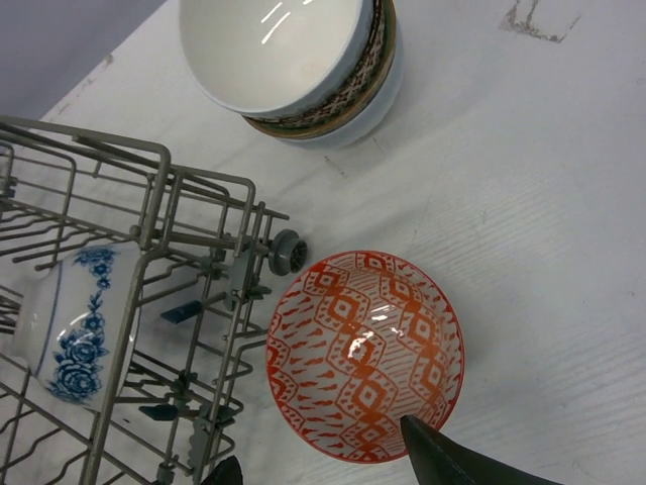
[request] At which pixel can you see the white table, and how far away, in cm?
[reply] (545, 202), 22.6 cm
